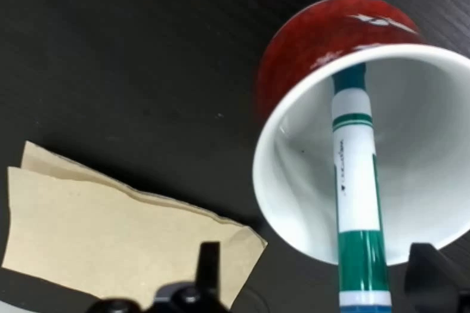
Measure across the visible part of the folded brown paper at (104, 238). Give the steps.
Physical size ~ 16.8 cm
Edges: (8, 201), (240, 291)
Size in the image = sqrt((240 - 8)**2 + (291 - 201)**2) = 249 px
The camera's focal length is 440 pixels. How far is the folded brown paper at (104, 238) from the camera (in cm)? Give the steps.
Distance = focal length * physical size / size in the image = 440 * 16.8 / 249 = 29.7 cm
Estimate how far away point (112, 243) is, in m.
0.298
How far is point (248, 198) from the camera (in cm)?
28.0
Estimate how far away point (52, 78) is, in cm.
23.8
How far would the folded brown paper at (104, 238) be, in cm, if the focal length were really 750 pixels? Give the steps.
Distance = focal length * physical size / size in the image = 750 * 16.8 / 249 = 50.6 cm
